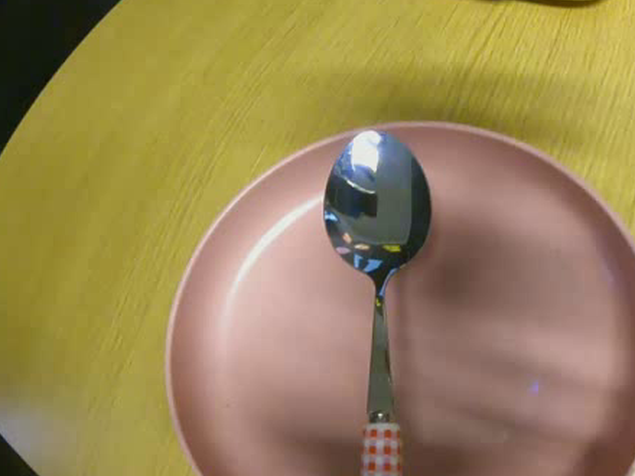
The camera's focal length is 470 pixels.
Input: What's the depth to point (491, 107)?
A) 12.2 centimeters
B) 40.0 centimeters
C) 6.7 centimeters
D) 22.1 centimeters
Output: D
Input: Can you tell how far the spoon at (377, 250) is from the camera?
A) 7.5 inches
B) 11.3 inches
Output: A
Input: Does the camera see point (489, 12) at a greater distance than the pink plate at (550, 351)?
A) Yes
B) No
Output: A
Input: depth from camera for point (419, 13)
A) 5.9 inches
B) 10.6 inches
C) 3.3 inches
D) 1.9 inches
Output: B
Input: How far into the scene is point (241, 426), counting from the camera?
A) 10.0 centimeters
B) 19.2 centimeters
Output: B
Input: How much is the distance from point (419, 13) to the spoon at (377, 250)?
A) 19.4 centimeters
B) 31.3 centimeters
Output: A
